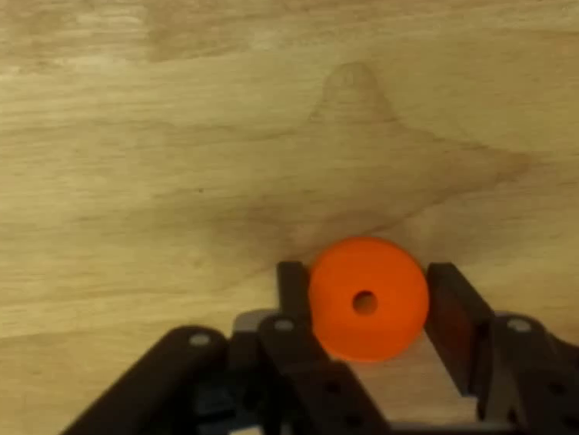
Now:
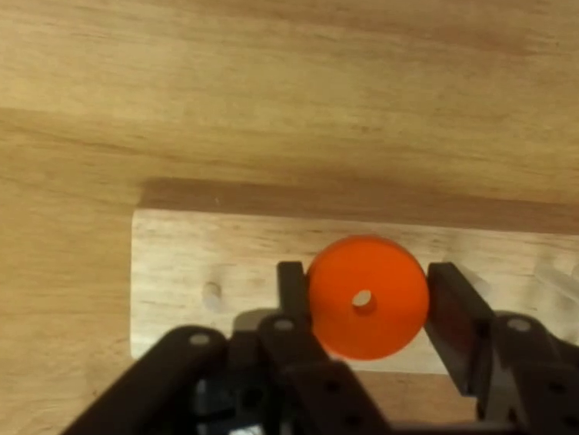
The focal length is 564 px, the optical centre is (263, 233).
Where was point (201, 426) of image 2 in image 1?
on the gripper
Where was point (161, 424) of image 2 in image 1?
on the gripper
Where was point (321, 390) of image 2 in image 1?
on the gripper
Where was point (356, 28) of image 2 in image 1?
out of view
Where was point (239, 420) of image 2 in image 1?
on the gripper
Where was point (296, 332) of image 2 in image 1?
on the gripper
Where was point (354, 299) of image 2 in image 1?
moved
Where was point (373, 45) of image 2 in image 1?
out of view
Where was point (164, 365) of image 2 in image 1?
on the gripper
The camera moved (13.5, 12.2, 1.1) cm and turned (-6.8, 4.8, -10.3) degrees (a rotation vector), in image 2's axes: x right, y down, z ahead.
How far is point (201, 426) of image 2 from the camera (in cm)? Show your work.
Same point in image 1: it moves with the camera, so can't triangulate
Depth ≈ 11.7 cm
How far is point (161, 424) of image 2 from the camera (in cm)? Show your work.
Same point in image 1: it moves with the camera, so can't triangulate
Depth ≈ 9.5 cm
